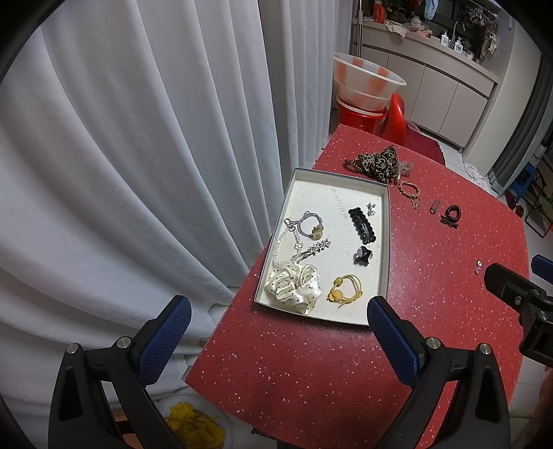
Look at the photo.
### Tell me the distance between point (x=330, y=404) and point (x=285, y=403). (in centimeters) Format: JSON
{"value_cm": 7.3}

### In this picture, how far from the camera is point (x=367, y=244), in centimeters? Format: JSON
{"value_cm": 38.2}

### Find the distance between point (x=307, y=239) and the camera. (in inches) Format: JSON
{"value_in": 15.6}

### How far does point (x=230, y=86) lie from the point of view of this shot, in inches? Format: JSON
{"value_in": 13.4}

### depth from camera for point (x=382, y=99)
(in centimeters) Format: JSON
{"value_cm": 92.1}

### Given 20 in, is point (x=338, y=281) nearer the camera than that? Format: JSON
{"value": true}

